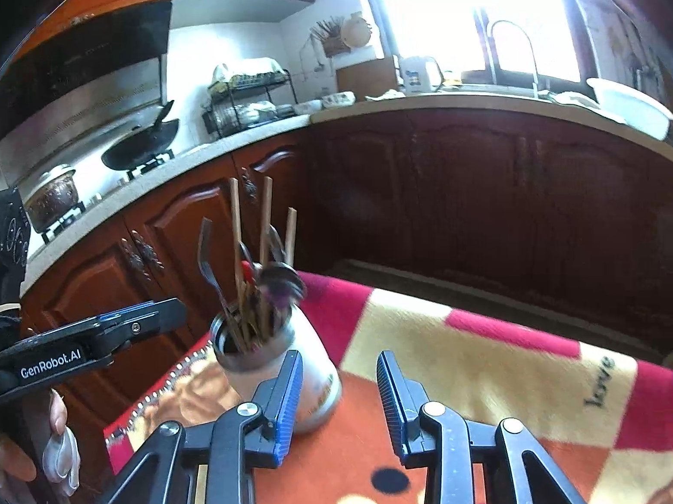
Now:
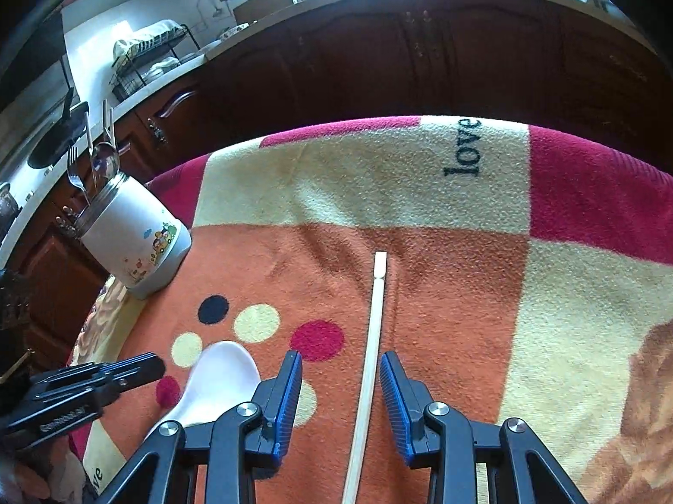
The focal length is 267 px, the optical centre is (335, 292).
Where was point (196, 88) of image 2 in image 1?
[294, 150]
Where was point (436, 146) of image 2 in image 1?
[585, 380]
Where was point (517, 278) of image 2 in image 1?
[597, 474]
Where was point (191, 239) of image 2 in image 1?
[341, 384]
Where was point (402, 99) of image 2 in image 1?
[495, 224]
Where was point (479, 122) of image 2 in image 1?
[613, 362]
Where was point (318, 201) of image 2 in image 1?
[497, 405]
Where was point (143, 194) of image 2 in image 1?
[315, 339]
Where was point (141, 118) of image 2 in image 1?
[236, 164]
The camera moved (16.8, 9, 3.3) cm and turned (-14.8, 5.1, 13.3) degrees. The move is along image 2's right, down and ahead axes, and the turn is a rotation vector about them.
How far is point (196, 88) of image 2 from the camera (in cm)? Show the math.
Match in image 1: (294, 150)
Lens distortion: too large to triangulate
Estimated depth ≈ 71.2 cm
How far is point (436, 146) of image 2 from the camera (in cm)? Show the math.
Match in image 1: (585, 380)
Lens distortion: too large to triangulate
Estimated depth ≈ 16.2 cm
